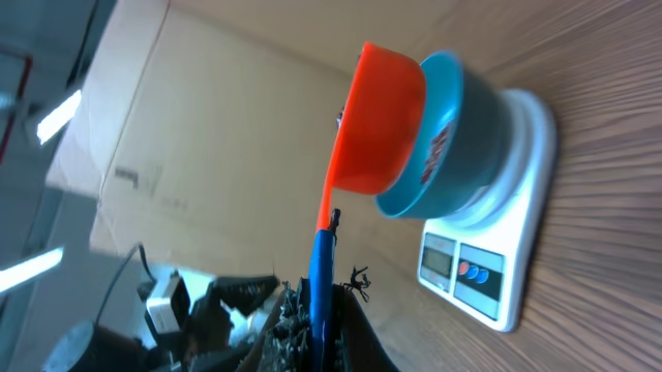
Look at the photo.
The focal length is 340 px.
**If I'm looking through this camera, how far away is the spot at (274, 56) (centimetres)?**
102.3 cm

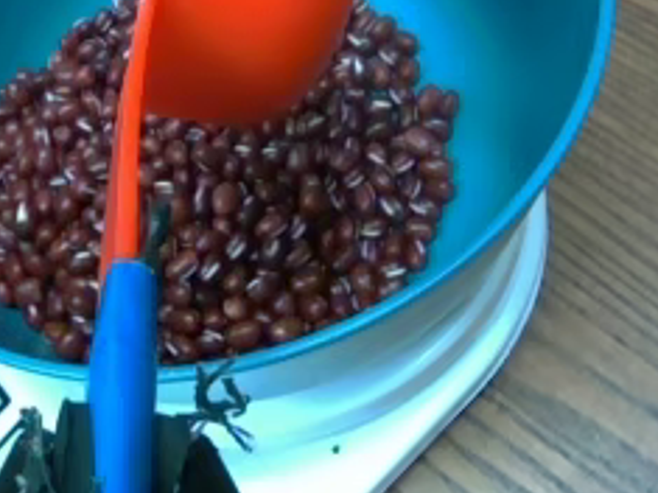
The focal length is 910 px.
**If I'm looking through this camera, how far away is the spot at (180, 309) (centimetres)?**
20.4 cm

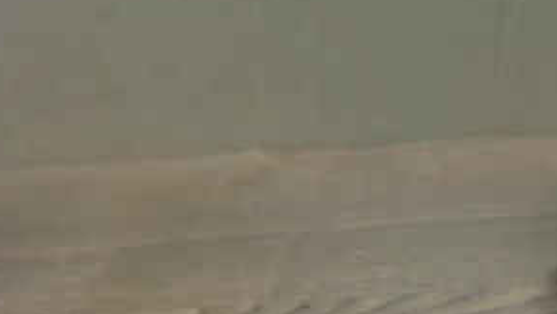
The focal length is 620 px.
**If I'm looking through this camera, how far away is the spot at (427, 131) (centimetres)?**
61.1 cm

